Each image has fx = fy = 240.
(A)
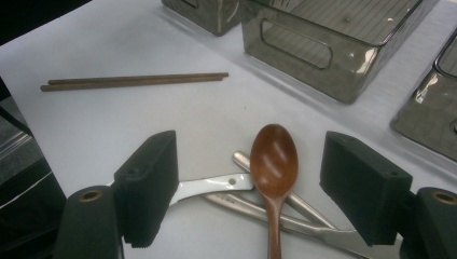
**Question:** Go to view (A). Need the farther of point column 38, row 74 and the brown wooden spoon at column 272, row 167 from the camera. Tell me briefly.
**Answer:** Point column 38, row 74 sits farther back.

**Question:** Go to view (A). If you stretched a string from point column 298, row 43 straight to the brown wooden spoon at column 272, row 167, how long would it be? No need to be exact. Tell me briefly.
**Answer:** ~13 cm

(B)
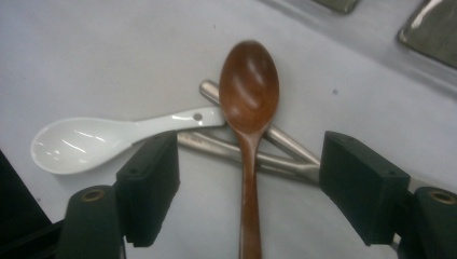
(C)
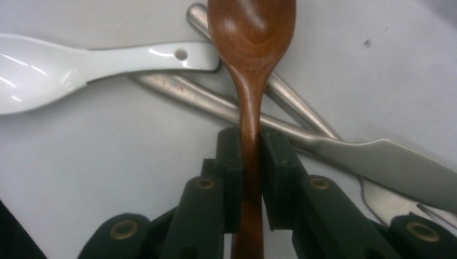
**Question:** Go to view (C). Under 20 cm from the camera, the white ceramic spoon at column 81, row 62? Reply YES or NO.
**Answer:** YES.

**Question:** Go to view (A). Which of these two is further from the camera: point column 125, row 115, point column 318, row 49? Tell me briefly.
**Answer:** Point column 125, row 115 is further.

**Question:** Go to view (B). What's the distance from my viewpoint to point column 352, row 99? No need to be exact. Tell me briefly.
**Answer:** Its depth is about 17 cm.

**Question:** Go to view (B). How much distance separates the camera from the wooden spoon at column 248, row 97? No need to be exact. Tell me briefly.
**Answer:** Roughly 15 cm.

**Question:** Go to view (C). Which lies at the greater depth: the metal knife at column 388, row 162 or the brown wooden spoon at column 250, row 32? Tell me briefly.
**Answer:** My answer is the metal knife.

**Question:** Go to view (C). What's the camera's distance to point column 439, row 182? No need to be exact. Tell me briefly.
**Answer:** Around 11 cm.

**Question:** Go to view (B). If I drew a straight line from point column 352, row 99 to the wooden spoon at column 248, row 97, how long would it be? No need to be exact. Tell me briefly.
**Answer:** Approximately 8 cm.

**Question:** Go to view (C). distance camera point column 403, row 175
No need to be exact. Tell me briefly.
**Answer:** Roughly 11 cm.

